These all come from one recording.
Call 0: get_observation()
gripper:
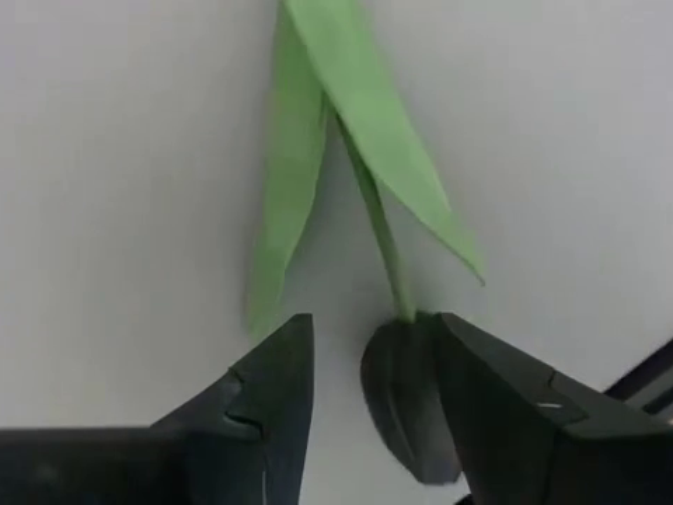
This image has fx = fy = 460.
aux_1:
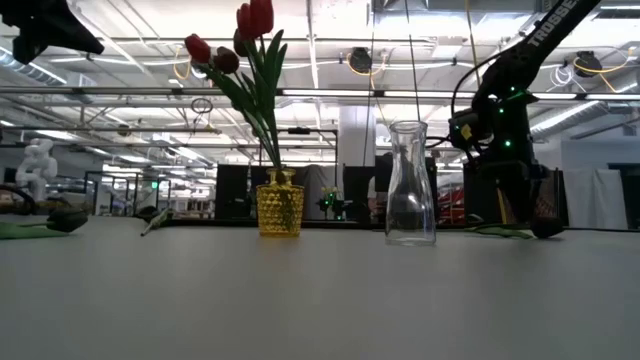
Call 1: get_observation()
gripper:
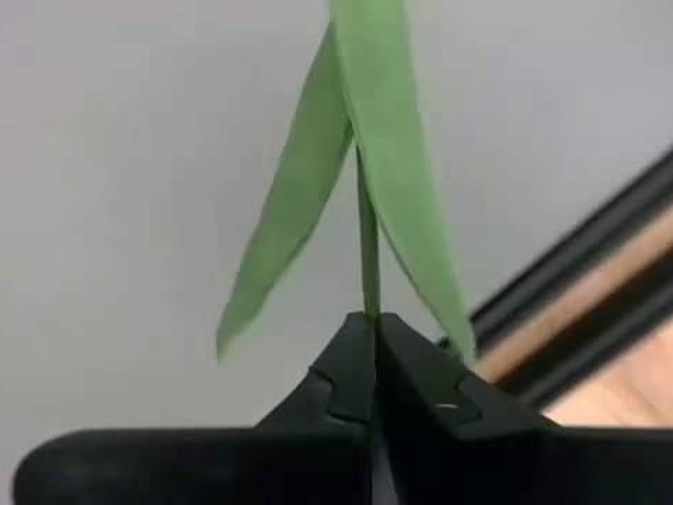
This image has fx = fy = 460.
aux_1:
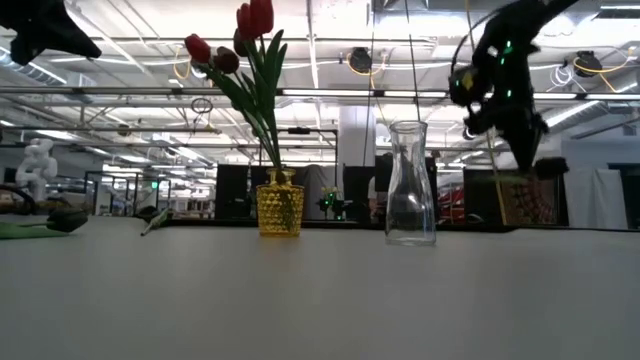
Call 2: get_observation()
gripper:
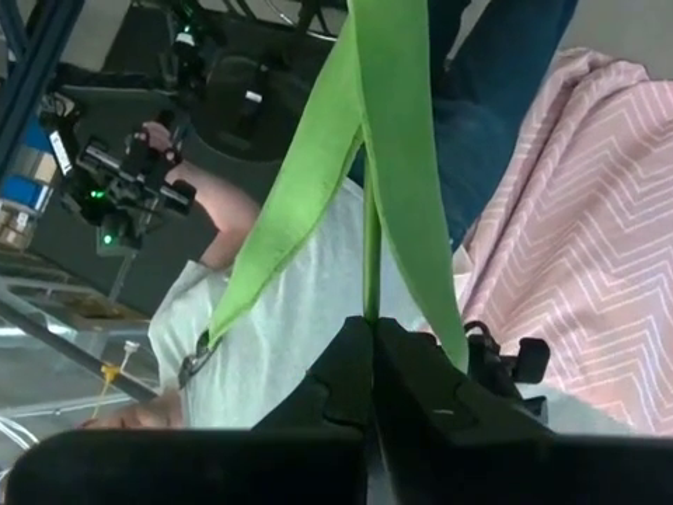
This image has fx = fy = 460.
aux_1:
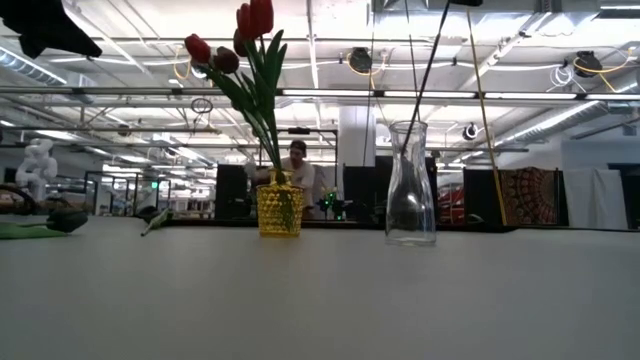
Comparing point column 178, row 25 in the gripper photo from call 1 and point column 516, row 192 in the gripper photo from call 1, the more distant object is point column 516, row 192 in the gripper photo from call 1.
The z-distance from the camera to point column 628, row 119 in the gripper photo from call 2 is 176.6 cm.
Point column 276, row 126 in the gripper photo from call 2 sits 151.3 cm from the camera.
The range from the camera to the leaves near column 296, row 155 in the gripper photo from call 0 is 10.8 cm.
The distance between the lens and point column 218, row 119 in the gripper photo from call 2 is 147.4 cm.
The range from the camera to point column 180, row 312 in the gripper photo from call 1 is 21.1 cm.
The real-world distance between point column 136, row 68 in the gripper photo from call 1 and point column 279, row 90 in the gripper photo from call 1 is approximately 5.6 cm.
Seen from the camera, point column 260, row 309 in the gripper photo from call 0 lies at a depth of 12.8 cm.
